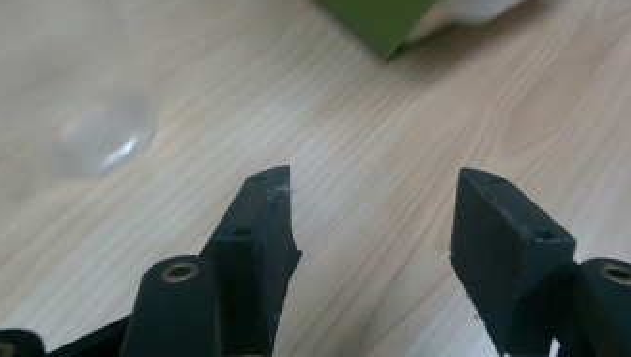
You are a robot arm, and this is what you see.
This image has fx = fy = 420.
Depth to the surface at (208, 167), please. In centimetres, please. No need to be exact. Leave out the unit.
18
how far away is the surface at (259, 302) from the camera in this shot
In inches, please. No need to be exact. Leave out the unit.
3
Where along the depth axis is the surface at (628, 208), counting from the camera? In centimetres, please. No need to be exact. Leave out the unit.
17
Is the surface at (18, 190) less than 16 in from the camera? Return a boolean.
true
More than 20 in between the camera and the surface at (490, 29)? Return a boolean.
false
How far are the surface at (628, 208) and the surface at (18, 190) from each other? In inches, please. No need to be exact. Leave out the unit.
10
